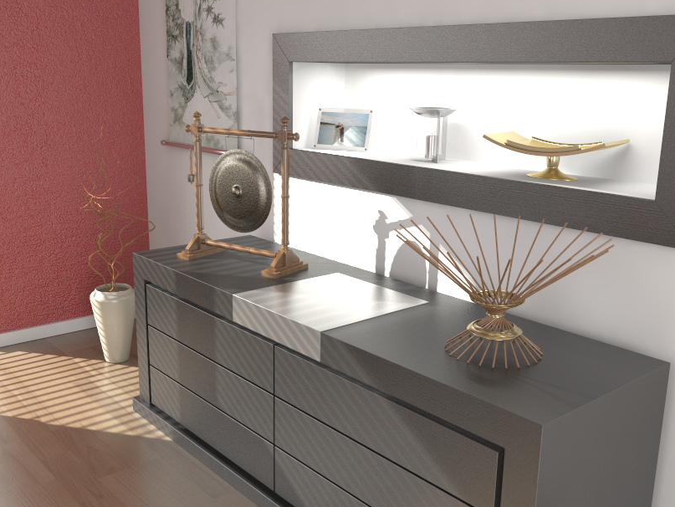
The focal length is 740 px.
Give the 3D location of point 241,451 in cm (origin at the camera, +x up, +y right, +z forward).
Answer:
(-60, -29, 224)

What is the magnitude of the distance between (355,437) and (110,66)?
239 cm

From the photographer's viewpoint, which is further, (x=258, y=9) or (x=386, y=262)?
(x=258, y=9)

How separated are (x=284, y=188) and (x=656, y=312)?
3.73 ft

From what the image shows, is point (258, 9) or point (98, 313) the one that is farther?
point (98, 313)

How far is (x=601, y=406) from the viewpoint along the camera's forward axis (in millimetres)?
1512

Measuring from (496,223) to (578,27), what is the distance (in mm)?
564

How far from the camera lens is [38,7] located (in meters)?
3.21

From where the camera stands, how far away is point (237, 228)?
2.49 m

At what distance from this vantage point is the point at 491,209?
2069 millimetres

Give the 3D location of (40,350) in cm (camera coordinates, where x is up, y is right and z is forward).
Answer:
(-44, -134, 334)

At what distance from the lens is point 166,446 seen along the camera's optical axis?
2.50 m

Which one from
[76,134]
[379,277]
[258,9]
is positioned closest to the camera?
[379,277]

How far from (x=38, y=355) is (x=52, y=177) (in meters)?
0.80

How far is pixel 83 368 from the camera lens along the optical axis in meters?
3.14

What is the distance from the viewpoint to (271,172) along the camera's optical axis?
2.88 meters

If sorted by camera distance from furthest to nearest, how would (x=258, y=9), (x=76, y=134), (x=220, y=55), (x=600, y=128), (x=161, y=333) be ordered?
(x=76, y=134)
(x=220, y=55)
(x=258, y=9)
(x=161, y=333)
(x=600, y=128)

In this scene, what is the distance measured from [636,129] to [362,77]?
1.10 metres

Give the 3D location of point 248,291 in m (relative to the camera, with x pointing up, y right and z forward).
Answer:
(-0.11, -0.26, 2.17)

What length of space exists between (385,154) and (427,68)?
32 centimetres

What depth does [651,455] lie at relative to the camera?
172 cm

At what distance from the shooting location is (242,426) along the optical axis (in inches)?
86.9

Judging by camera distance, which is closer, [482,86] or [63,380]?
[482,86]
